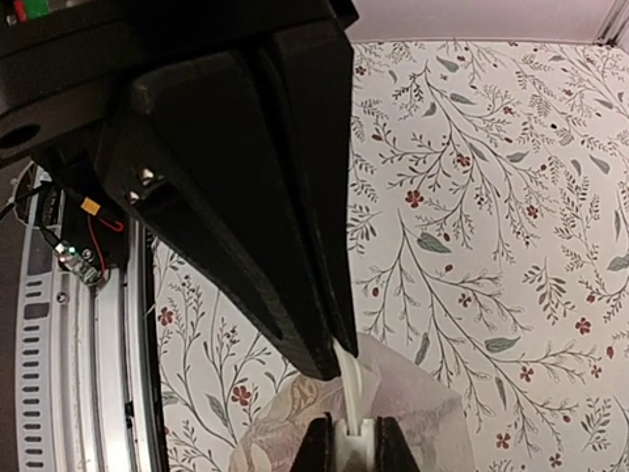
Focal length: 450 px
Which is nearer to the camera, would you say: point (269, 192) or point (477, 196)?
point (269, 192)
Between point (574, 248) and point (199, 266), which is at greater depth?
point (574, 248)
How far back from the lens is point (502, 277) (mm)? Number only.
385
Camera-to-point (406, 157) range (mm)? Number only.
443
